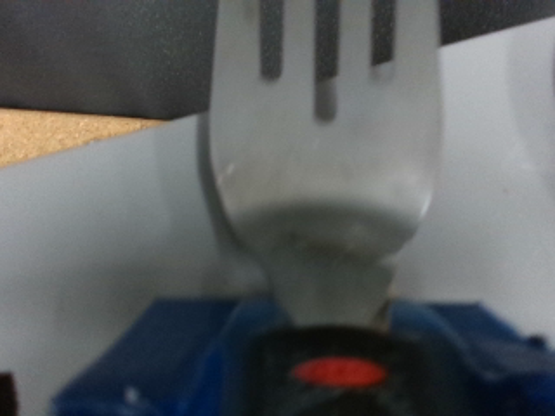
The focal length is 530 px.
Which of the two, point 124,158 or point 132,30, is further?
point 132,30

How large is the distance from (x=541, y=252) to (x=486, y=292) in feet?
0.046

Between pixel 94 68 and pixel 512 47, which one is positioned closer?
pixel 512 47

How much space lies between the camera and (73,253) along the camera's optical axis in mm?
98

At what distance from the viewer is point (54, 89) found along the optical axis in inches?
14.59

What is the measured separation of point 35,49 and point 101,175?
27.8 centimetres

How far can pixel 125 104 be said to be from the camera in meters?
0.383

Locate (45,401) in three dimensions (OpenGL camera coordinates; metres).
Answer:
(-0.040, -0.032, -0.089)

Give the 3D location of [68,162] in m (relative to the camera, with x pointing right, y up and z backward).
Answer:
(-0.043, 0.009, -0.105)

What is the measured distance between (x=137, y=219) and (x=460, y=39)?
10.31 inches

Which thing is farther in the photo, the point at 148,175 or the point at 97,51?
the point at 97,51

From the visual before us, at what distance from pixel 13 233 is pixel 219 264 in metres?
0.039

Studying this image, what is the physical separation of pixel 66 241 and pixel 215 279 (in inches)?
1.15

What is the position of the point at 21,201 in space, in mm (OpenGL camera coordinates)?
(-51, 1, -102)

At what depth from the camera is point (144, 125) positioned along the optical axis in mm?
389

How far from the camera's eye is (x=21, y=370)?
9.1 cm

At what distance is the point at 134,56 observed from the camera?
0.338m

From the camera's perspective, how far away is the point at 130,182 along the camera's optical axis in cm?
10.4

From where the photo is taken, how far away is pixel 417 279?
98mm

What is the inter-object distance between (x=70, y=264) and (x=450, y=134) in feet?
0.258

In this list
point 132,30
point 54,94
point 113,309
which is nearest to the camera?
point 113,309

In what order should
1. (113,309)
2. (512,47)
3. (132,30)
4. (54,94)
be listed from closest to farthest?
(113,309) → (512,47) → (132,30) → (54,94)

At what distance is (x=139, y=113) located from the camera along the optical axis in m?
0.391
